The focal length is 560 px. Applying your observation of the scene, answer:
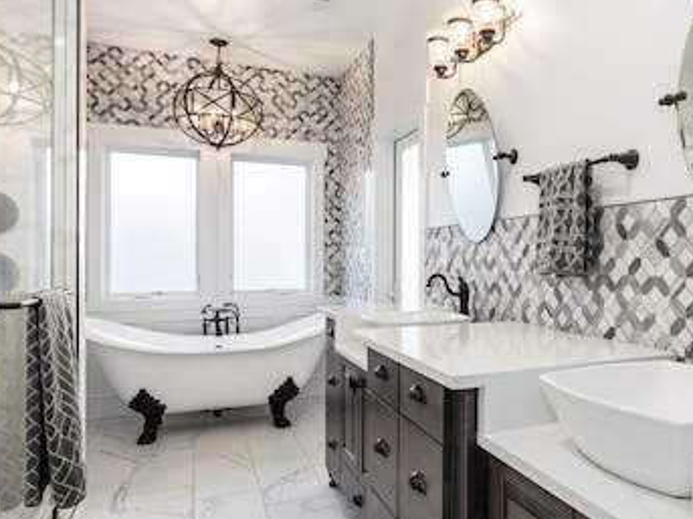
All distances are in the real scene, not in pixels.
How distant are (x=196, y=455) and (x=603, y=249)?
2.86 m

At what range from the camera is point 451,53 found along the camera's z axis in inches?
106

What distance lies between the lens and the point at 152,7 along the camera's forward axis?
13.0ft

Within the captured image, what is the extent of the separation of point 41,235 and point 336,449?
1.56 metres

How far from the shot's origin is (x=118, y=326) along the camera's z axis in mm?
4519

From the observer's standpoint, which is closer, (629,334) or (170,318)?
(629,334)

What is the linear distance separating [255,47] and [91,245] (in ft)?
6.40

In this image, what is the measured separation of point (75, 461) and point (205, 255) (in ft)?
8.76

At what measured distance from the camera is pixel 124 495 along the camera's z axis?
122 inches

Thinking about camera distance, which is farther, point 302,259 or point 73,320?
point 302,259

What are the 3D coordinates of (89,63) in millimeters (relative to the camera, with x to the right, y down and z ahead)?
(-1855, -1472, 4707)

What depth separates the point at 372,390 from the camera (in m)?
1.93

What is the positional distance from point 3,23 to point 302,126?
10.1ft

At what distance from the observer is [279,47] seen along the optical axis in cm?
452

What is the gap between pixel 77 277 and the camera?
293 centimetres

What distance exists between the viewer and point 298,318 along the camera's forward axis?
5.04 meters

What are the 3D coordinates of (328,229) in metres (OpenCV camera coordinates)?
(-0.12, -0.27, 5.15)

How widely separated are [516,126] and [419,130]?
3.72 feet

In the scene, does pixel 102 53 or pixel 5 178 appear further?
pixel 102 53

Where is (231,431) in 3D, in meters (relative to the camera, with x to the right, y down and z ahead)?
(-0.75, 1.20, 4.10)

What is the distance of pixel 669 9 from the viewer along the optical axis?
1470mm

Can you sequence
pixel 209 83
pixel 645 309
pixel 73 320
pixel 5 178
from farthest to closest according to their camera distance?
1. pixel 209 83
2. pixel 73 320
3. pixel 5 178
4. pixel 645 309

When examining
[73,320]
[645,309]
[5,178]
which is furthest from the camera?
[73,320]
